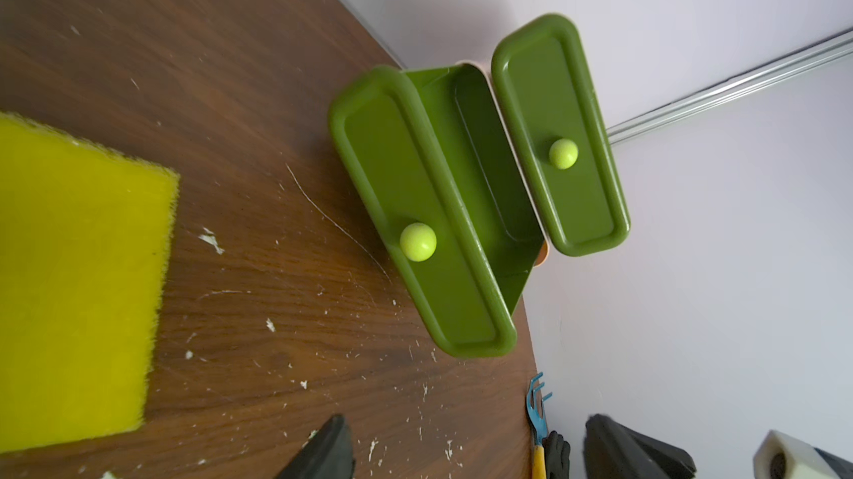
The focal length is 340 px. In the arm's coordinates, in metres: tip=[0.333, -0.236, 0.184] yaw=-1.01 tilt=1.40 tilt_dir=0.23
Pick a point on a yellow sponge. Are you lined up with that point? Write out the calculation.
Yellow sponge: at (78, 206)
Where the gripper would land if lowered vertically: (145, 471)
Gap right in the image: about -0.081 m
Gap up in the image: about 0.078 m
Image right, in the arm's axes = (cos(yaw), sin(yaw)) = (cos(-1.01), sin(-1.01)) = (0.532, -0.847)
Image up, in the arm's axes = (-sin(yaw), cos(yaw)) = (0.847, 0.532)
Move = gap right * image right + gap up * image up = -0.081 * (0.532, -0.847) + 0.078 * (0.847, 0.532) = (0.023, 0.110) m
Target = tip + move = (0.333, -0.236) + (0.023, 0.110) = (0.356, -0.126) m
Distance to move = sqrt(0.023^2 + 0.110^2) = 0.112 m
Lined up (within 0.02 m)? 0.112 >= 0.02, so no
